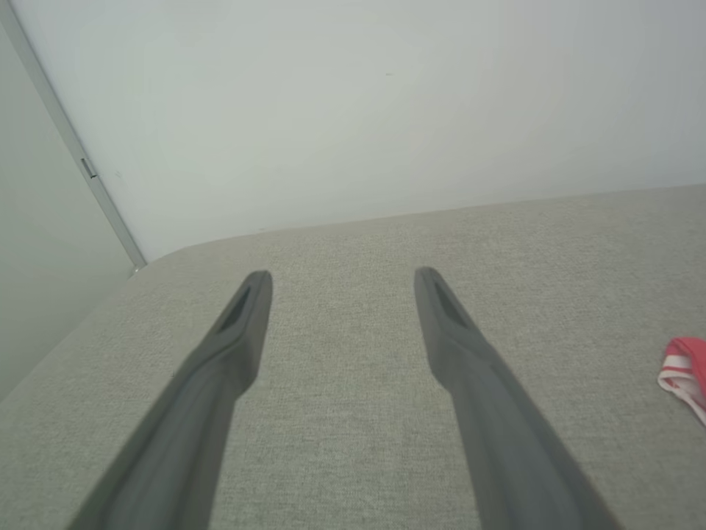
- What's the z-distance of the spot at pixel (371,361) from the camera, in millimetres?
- 255 mm
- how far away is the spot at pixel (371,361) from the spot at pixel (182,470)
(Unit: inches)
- 7.8 in
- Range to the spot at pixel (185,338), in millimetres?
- 321 mm
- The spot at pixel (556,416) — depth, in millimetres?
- 197 mm
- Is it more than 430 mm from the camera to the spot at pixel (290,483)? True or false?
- False
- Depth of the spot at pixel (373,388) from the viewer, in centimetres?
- 23.6 cm
